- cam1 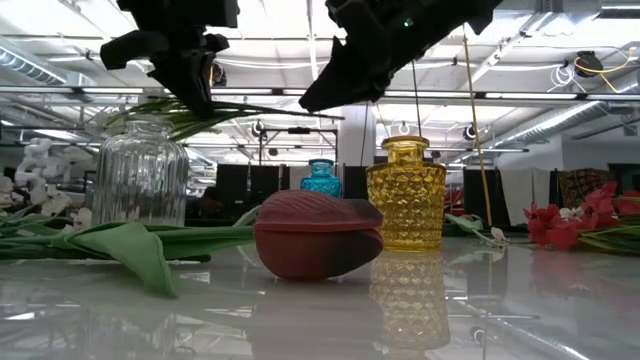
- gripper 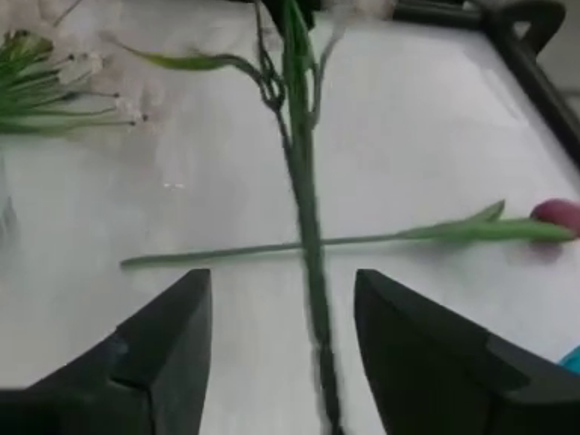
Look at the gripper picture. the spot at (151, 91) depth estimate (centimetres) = 33.0
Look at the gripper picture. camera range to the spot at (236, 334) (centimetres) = 27.0
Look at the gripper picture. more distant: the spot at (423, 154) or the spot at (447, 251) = spot at (423, 154)
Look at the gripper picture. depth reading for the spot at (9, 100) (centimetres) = 29.3
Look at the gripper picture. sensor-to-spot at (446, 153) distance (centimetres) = 41.8
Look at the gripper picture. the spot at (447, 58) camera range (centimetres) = 50.8
